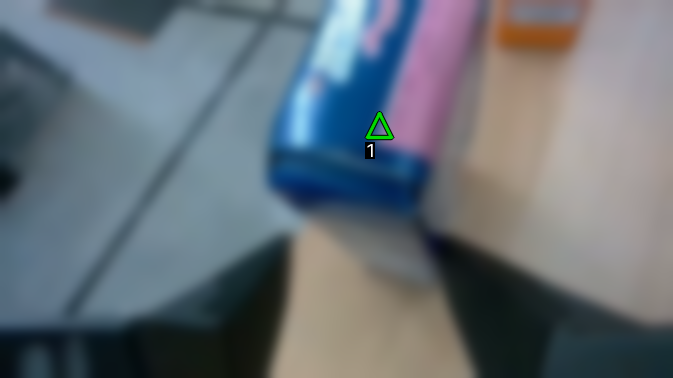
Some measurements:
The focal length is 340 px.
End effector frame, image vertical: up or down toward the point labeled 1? up
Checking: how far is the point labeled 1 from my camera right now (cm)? 7.0
